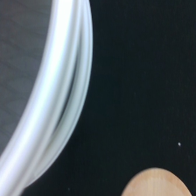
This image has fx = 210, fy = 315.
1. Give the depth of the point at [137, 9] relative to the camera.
~0.332 m
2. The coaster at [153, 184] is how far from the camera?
~0.322 m
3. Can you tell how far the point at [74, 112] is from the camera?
~0.316 m
